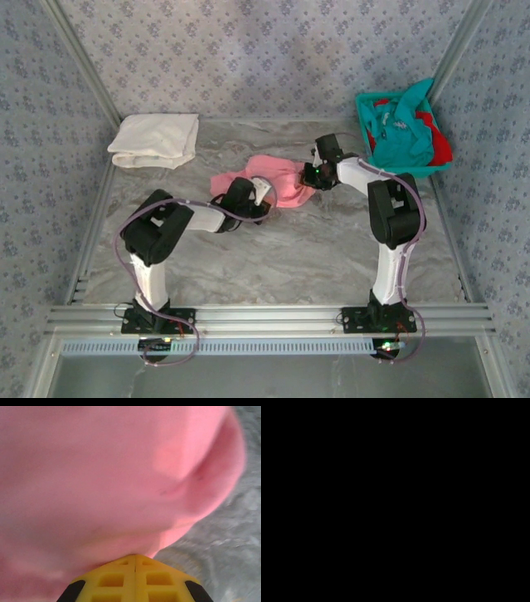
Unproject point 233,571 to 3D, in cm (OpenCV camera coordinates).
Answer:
(7.0, 4.6, 10.9)

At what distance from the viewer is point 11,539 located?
0.090 meters

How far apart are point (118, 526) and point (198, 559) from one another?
0.195 ft

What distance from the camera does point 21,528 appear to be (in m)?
0.092

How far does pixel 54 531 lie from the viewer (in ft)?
0.307

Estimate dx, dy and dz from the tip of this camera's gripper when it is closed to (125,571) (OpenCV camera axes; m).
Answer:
(-0.004, -0.005, -0.022)

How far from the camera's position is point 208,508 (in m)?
0.107

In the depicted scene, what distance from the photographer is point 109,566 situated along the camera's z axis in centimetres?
7.5

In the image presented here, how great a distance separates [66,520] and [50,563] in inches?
1.00

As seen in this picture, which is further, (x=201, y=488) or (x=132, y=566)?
(x=201, y=488)

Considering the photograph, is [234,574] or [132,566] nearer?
[132,566]

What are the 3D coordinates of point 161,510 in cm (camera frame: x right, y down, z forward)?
(1.9, 0.4, 10.3)

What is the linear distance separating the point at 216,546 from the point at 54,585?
108mm

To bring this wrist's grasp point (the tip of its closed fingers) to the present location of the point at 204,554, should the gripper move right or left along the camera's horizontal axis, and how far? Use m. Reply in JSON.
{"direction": "right", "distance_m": 0.048}

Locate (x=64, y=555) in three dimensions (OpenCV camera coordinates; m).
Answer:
(-0.040, 0.030, 0.093)

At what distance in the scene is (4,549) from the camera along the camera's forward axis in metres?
0.088

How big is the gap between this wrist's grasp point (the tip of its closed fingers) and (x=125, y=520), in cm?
2.6

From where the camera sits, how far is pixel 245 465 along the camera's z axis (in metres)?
0.151

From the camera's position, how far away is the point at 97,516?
97 mm

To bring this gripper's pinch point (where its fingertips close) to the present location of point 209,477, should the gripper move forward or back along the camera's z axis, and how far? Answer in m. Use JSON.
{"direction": "forward", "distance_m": 0.022}

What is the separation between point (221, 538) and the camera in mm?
117

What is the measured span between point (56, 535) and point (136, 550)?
0.160 feet

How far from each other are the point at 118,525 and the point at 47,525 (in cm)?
4.2

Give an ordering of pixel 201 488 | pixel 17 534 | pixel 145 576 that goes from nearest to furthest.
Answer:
pixel 145 576 < pixel 17 534 < pixel 201 488

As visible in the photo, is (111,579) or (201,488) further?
(201,488)

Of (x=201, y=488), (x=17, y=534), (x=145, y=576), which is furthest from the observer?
(x=201, y=488)

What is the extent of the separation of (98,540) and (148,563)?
0.108ft
